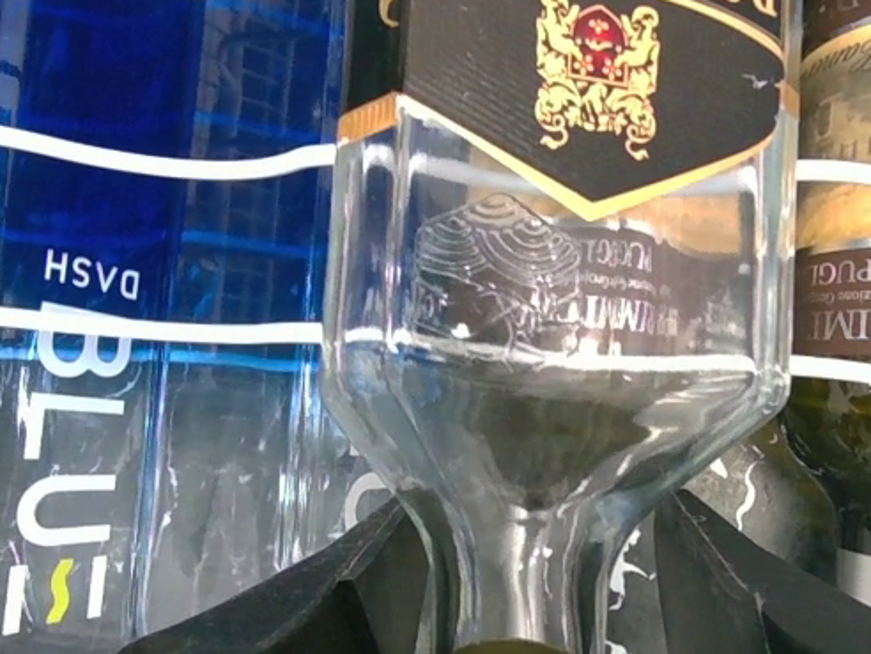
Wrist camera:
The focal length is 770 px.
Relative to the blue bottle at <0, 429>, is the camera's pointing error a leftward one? no
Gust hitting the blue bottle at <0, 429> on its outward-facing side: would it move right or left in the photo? right
